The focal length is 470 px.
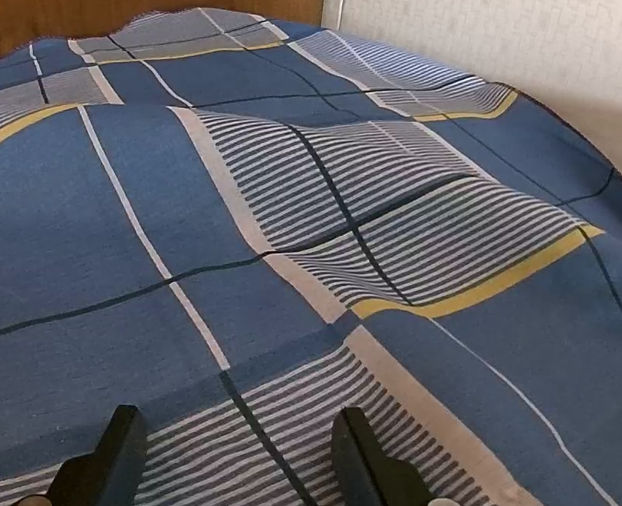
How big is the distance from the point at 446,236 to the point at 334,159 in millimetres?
53

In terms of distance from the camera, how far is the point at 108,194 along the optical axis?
17.5 centimetres

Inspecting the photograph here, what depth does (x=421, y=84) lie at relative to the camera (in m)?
0.360

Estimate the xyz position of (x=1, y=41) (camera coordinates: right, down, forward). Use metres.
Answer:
(-0.264, -0.197, 0.322)

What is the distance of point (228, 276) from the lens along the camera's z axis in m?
0.159

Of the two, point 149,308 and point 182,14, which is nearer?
point 149,308

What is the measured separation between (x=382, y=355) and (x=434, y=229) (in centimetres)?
7.1

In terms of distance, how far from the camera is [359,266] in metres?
0.177

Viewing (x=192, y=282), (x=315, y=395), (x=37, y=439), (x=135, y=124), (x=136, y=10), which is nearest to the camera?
(x=37, y=439)

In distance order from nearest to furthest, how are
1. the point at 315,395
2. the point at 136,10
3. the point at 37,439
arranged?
the point at 37,439 < the point at 315,395 < the point at 136,10

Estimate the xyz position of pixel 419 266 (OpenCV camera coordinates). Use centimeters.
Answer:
(4.1, 0.5, 17.7)

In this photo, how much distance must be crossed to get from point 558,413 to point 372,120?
8.20 inches

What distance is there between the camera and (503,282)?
0.574 ft

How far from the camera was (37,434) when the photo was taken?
101mm

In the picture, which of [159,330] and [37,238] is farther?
[37,238]

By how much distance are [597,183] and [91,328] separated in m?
0.306

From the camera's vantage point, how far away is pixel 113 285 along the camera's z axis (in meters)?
0.147

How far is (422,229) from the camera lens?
181 mm

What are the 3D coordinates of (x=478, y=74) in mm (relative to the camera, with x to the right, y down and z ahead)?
(159, -165, 397)

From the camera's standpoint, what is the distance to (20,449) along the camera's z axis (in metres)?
0.096

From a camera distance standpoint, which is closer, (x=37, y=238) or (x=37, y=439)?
(x=37, y=439)

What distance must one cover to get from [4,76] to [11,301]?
0.830 ft

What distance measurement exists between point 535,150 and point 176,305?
271 mm
